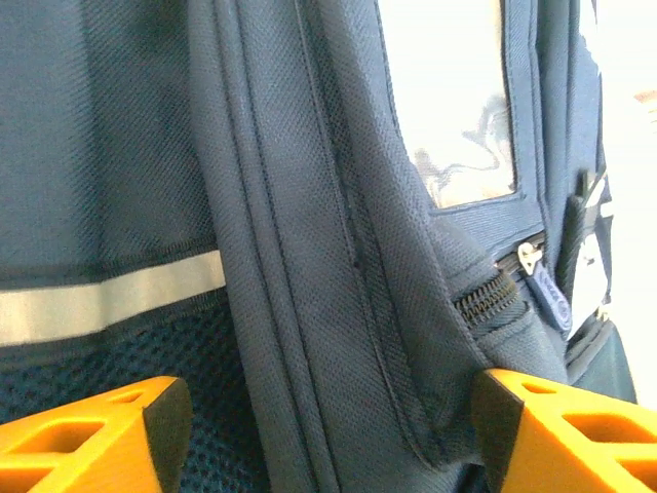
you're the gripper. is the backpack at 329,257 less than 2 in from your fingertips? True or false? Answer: True
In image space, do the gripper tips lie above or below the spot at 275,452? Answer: Above
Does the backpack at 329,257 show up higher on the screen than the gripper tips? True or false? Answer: True
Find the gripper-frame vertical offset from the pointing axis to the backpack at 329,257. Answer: Up 1.2 in
